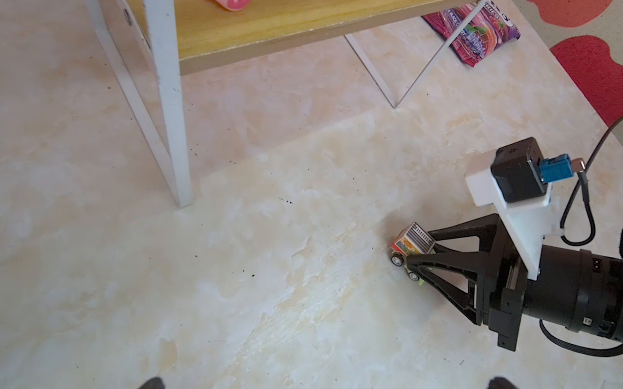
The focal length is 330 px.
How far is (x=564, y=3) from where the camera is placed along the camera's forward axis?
1.987ft

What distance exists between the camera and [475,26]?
0.50m

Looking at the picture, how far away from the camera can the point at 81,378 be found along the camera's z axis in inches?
9.43

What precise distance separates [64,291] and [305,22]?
0.26m

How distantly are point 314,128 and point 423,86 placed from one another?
0.19m

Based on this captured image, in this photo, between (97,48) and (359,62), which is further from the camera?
(359,62)

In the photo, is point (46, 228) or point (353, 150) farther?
point (353, 150)

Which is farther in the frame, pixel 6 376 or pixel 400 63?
pixel 400 63

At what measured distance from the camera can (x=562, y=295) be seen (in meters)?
0.23

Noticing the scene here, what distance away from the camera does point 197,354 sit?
0.862 ft

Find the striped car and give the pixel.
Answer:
[414,238]

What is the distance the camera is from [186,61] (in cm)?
17.6

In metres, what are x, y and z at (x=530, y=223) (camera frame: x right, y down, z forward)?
(0.160, 0.020, 0.229)

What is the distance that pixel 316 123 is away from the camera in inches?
15.16

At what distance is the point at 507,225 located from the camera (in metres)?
0.23

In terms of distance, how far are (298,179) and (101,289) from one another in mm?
194

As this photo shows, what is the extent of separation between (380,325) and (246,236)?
15.1cm

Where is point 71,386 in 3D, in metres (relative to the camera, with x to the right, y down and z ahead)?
(-0.168, 0.127, 0.237)
